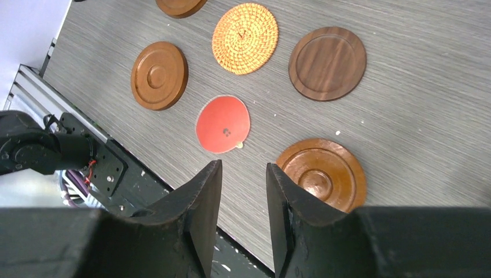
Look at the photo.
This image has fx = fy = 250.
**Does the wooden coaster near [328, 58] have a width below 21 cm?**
Yes.

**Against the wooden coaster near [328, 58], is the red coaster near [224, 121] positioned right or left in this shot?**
Left.

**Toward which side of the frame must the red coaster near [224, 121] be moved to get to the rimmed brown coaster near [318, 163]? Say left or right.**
Right.

